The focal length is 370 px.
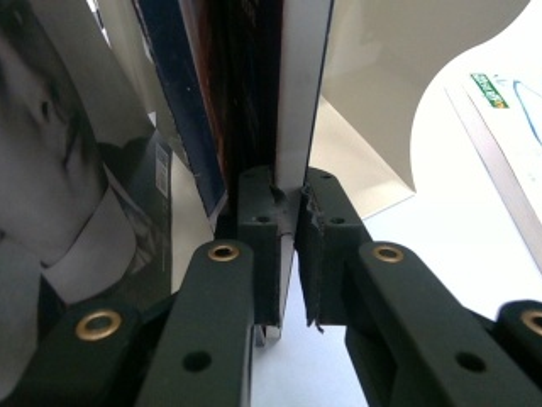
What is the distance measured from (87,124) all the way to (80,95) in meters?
0.012

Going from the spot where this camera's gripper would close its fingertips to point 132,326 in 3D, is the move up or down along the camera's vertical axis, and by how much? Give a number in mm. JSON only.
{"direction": "down", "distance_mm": 18}

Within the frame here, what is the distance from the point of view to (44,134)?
0.395 feet

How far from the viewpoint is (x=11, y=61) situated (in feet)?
0.357

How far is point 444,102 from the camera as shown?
319 mm

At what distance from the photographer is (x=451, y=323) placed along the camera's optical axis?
58 millimetres

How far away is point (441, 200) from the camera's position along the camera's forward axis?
0.832 ft

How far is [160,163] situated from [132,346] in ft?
0.622

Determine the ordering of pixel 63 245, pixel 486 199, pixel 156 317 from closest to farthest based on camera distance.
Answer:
pixel 156 317
pixel 63 245
pixel 486 199

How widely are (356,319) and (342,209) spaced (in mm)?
26

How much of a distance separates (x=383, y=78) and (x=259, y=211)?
191 mm

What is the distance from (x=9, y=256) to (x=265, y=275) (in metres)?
0.071

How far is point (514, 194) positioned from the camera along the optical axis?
0.812 ft

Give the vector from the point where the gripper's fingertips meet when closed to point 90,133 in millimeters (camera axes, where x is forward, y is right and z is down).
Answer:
(40, -82, -31)

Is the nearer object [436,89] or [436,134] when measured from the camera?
[436,134]

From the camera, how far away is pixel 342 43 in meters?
0.264

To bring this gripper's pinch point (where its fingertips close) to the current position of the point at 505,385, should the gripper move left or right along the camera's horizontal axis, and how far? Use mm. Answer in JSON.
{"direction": "right", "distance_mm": 23}

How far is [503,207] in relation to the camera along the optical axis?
25.3cm

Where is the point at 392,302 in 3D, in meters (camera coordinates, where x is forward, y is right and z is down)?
(0.062, 0.020, 0.017)

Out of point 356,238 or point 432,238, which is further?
point 432,238

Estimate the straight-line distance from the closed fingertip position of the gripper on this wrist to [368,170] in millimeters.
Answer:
168

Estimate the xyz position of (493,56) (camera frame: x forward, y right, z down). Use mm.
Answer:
(365, 219, -144)

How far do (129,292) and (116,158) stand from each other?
6.3 centimetres

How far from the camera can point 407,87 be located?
22.6 centimetres

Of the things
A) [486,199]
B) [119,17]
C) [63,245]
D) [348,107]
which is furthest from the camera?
[348,107]

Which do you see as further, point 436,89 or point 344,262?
point 436,89

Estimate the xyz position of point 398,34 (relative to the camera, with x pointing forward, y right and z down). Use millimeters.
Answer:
(217, 75, -99)
